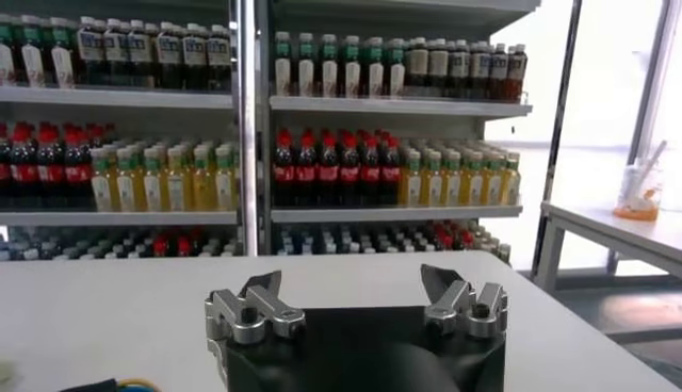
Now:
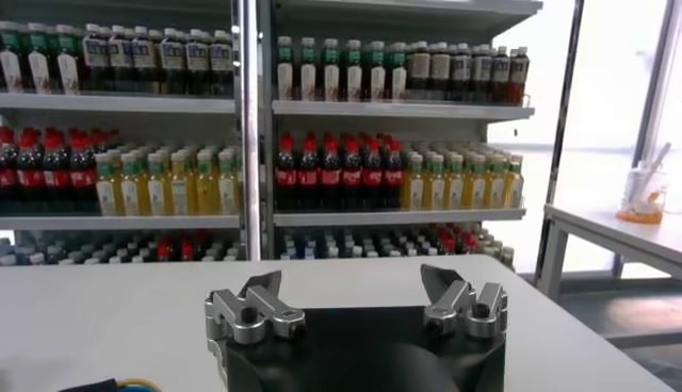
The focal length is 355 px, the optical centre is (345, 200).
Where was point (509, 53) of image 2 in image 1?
[507, 50]
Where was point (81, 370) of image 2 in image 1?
[78, 365]
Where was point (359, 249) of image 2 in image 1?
[356, 246]
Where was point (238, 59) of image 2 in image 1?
[235, 55]
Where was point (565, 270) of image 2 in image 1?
[561, 267]
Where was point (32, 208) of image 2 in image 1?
[26, 203]
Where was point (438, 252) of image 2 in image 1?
[435, 249]
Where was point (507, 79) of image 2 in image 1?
[505, 76]
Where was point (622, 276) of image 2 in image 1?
[617, 273]
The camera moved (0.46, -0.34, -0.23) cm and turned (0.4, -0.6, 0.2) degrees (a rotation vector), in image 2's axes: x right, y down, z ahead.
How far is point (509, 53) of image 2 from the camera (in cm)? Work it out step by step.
In image 1: (507, 50)
Lens distortion: small
Corrected for the turn = (507, 50) rotated by (-0.4, 0.6, -0.2) degrees = (511, 52)
Disparity in x = 511 - 509 = 2 px, too small to triangulate
Depth by eye ≈ 118.6 cm
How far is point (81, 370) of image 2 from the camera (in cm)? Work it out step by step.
In image 1: (78, 365)
Lens distortion: small
Corrected for the turn = (78, 365) rotated by (-0.4, 0.6, -0.2) degrees = (83, 368)
Disparity in x = 83 - 81 = 2 px, too small to triangulate
Depth by eye ≈ 35.2 cm
